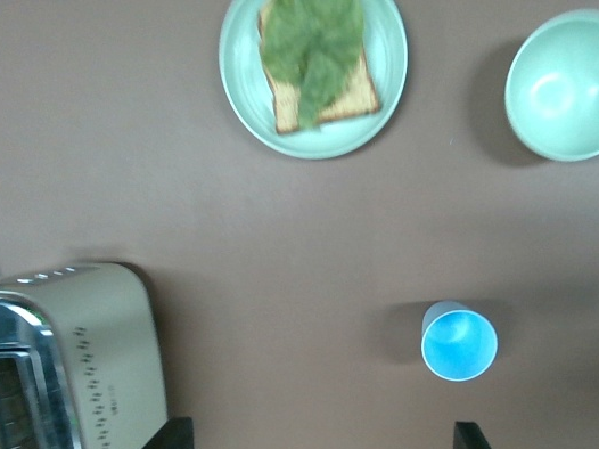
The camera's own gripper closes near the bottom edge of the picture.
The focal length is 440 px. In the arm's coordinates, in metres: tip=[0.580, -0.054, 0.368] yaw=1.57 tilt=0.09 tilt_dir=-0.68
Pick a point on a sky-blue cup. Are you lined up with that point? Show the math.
Sky-blue cup: pixel (458, 336)
Spot straight below the gripper: (360, 282)
Offset right in the image ≈ 0.117 m
Offset up in the image ≈ -0.067 m
Image right, in the arm's axes = (cos(yaw), sin(yaw)) = (cos(1.57), sin(1.57)) = (0.001, 1.000)
Image up, in the arm's axes = (-sin(yaw), cos(yaw)) = (-1.000, 0.001)
Move = offset right × image right + offset up × image up = 0.117 × (0.001, 1.000) + (-0.067) × (-1.000, 0.001) = (0.067, 0.117) m
Goal = tip + move = (0.580, -0.054) + (0.067, 0.117) = (0.647, 0.063) m
Distance to move = √(0.067² + 0.117²) = 0.135 m
Lined up (within 0.02 m)? 0.135 ≥ 0.02, so no
